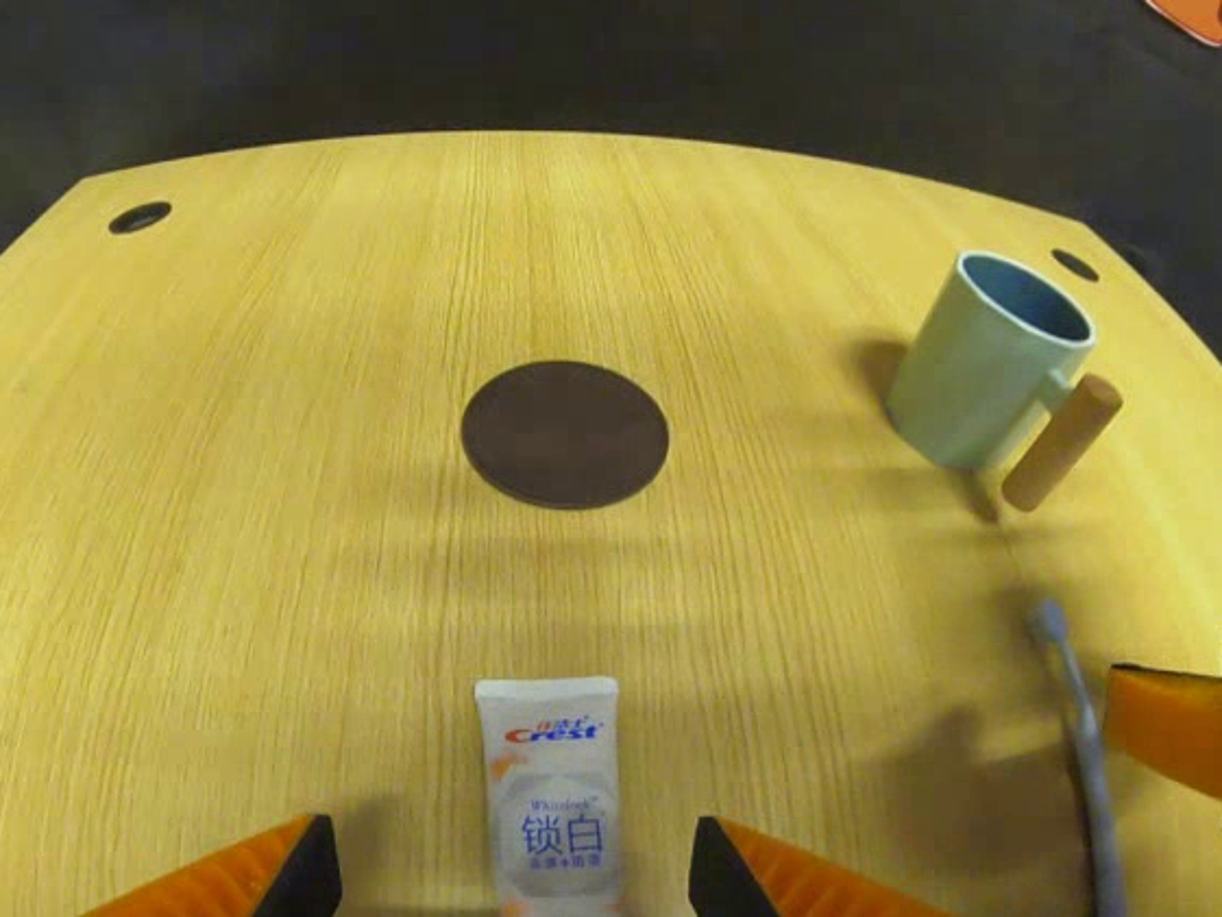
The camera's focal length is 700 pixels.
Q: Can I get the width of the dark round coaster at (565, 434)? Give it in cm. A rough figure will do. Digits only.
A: 10
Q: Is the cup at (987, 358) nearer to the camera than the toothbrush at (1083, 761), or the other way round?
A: toothbrush
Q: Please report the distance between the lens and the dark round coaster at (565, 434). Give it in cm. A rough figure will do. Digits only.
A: 32
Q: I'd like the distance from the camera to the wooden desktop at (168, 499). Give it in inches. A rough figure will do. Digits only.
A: 12
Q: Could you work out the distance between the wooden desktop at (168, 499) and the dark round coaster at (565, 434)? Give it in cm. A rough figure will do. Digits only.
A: 19
